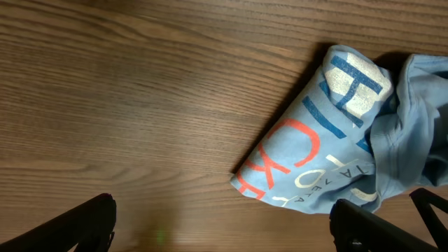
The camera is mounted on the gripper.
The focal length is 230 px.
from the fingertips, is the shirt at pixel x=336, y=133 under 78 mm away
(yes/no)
no

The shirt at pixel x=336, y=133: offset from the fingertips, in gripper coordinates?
103 mm to the right; 24 mm down; 112 mm forward

